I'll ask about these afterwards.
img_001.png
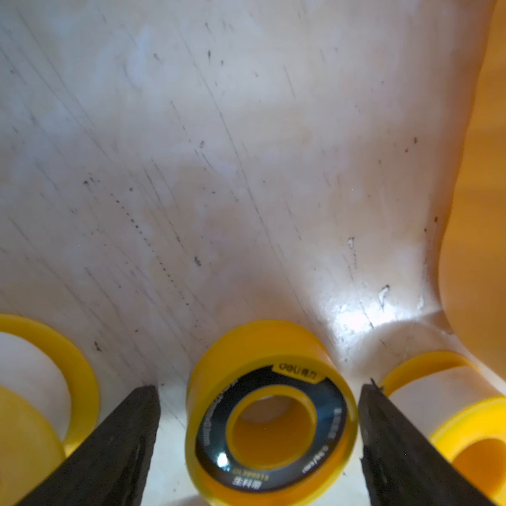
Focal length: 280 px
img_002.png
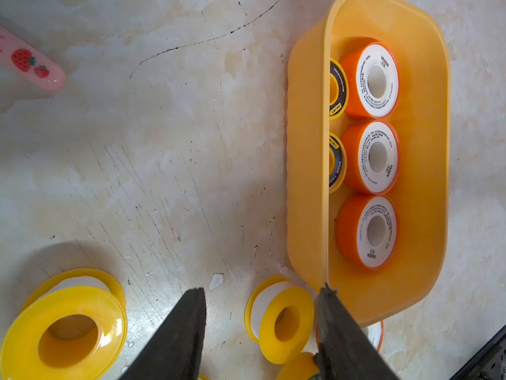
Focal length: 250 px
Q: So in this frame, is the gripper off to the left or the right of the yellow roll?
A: Right
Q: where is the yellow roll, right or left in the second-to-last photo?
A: Right
